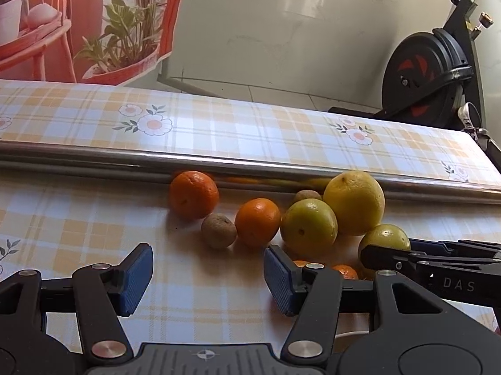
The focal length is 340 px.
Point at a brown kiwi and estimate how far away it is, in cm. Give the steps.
Location: (218, 231)
Endpoints: (205, 219), (231, 244)
Size in the image = √((231 - 205)² + (244 - 219)²) = 36 px
True size ≈ 2.7 cm
Depth = focal length × true size / size in the image = 340 × 2.7 / 36 = 25.5 cm
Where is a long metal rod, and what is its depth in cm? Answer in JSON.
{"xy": [123, 159], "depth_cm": 27.5}
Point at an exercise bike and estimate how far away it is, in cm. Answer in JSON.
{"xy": [431, 72], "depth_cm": 97.6}
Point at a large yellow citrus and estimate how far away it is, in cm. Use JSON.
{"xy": [353, 202], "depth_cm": 25.0}
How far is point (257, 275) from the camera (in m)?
0.242
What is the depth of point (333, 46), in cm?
130.8
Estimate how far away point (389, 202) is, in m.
0.323
